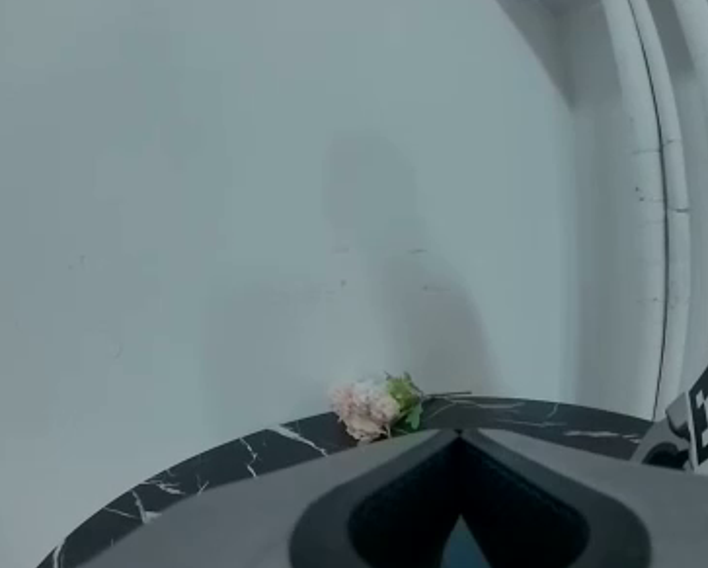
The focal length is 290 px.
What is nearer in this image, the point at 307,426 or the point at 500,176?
the point at 307,426

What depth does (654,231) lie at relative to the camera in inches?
15.52

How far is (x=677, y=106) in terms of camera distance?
328 mm

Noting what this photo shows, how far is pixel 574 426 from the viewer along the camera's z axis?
12.33 inches

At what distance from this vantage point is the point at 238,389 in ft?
1.54

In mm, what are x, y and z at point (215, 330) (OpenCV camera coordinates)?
(-214, 70, 458)

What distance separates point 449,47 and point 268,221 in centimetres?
59.4

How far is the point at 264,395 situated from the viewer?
1.579ft

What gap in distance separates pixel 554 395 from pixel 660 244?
0.59 meters

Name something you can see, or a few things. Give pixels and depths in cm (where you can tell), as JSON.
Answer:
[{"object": "table", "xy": [176, 494]}, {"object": "flower", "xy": [377, 406], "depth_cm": 41.0}]

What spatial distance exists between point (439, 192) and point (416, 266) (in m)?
0.17

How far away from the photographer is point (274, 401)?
487 mm

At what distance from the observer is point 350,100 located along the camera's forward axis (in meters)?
0.51

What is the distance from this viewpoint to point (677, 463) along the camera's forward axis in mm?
109

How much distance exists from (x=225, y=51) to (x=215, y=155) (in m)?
0.19

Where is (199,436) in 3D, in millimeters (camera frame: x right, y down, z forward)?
(-257, 236, 446)

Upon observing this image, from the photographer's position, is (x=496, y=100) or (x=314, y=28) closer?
(x=314, y=28)
